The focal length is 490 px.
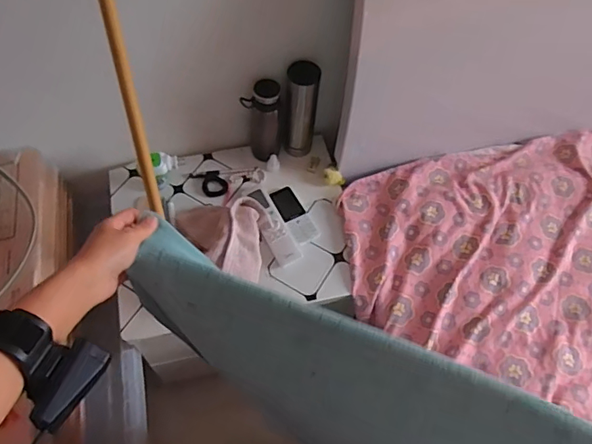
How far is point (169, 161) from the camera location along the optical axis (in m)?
0.960

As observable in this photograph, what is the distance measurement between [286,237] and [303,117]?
9.61 inches

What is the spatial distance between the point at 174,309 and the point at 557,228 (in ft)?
2.719

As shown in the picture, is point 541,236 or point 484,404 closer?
point 484,404

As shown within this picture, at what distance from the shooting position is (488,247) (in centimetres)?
97.0

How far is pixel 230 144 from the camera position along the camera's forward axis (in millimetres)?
1067

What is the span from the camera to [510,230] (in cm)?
98.9

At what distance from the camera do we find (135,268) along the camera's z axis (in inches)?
18.93

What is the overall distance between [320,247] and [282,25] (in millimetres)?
445

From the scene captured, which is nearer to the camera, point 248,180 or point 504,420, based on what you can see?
point 504,420

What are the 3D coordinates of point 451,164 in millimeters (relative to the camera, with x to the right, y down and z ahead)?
(335, -124, 1074)

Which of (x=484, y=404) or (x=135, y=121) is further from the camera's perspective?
(x=135, y=121)

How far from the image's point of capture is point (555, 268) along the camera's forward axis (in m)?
0.959

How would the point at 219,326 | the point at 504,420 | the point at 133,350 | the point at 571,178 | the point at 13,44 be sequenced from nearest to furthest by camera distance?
the point at 504,420
the point at 219,326
the point at 13,44
the point at 133,350
the point at 571,178

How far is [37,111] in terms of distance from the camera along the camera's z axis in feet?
3.030

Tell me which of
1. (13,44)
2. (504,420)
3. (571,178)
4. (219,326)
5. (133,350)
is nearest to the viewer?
(504,420)

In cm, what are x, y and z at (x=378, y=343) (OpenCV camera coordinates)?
(7.2, 10.6, 43.0)

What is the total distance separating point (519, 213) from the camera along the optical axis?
3.303 feet

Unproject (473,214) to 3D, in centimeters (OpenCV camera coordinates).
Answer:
(35.6, -1.5, 100.1)

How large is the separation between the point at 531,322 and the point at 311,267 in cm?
41.1

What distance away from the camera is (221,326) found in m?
0.484

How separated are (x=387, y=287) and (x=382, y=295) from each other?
2.0 centimetres

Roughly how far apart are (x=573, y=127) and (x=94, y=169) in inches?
43.03
